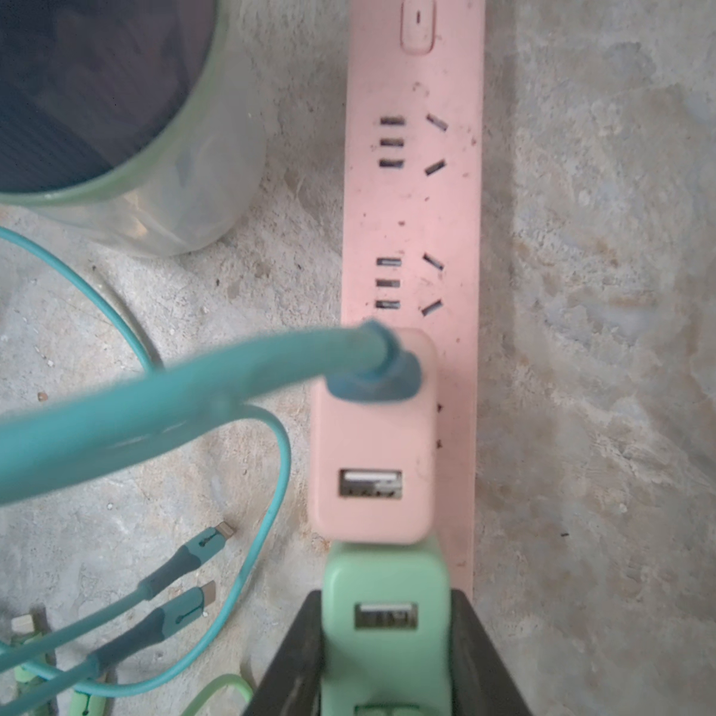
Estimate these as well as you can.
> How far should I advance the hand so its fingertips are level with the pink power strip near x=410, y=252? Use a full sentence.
In the pointing direction, the distance still to close between the jaws and the pink power strip near x=410, y=252 is 2.8 in.
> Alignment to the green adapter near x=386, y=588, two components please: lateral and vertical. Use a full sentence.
The in-plane displacement between the gripper axis and the green adapter near x=386, y=588 amounts to 0.0 in to the right and 0.7 in up.
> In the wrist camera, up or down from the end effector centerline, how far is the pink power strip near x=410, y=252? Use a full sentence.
Relative to where the jaws point in the wrist view, the pink power strip near x=410, y=252 is 2.5 in up.
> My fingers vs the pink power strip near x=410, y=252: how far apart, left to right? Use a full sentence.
The sideways correction needed to align the end effector with the pink power strip near x=410, y=252 is 0.3 in to the right.
